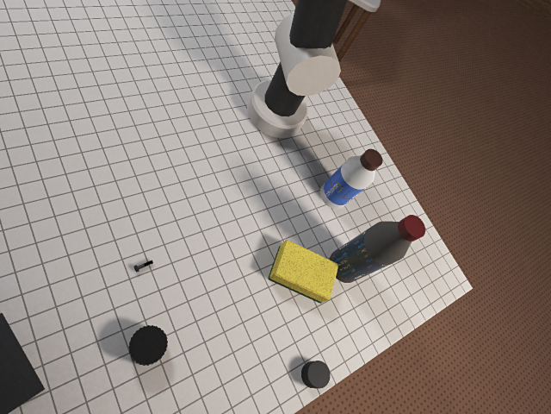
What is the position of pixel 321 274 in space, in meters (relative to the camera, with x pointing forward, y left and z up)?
(0.522, -0.066, -0.097)

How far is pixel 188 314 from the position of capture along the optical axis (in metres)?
0.466

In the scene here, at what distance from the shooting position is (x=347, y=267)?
527 millimetres

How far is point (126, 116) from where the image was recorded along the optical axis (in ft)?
1.823

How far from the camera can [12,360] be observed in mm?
383

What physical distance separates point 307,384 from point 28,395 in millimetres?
314

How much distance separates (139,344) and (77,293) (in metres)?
0.102

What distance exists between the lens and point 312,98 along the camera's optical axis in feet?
2.342

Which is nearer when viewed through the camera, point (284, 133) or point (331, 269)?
point (331, 269)

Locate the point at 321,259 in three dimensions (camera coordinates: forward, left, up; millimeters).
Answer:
(533, -68, -77)

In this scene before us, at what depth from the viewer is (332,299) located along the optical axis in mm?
545

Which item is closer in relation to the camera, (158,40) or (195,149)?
(195,149)

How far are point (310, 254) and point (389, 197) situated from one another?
0.232 meters

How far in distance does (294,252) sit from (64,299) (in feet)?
0.971

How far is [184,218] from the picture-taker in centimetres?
51.9

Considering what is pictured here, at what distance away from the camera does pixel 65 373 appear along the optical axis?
0.397m

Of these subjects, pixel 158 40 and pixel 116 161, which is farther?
pixel 158 40

